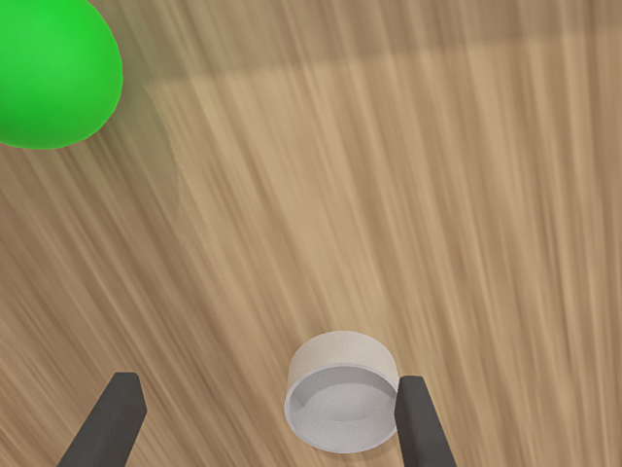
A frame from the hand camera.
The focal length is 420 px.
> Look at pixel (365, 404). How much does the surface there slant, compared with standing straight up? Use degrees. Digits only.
90
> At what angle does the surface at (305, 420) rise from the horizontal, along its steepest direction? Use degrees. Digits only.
90
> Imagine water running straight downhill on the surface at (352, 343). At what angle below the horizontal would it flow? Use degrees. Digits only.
89
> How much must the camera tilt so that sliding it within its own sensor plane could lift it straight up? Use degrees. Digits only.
66
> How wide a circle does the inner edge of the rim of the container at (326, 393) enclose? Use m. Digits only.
0.04
